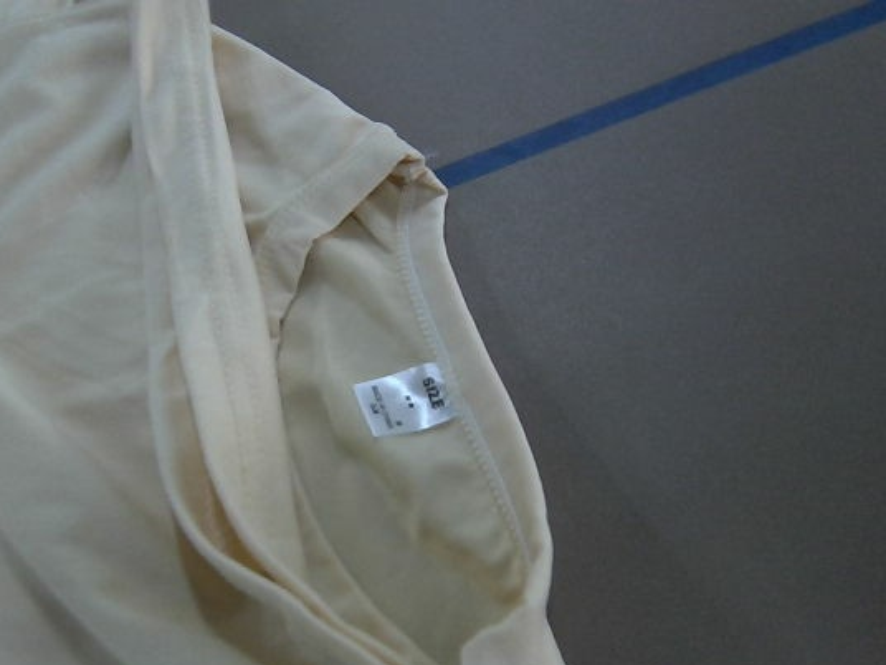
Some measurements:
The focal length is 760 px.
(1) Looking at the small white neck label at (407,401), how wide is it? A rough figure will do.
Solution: The small white neck label at (407,401): about 25 mm.
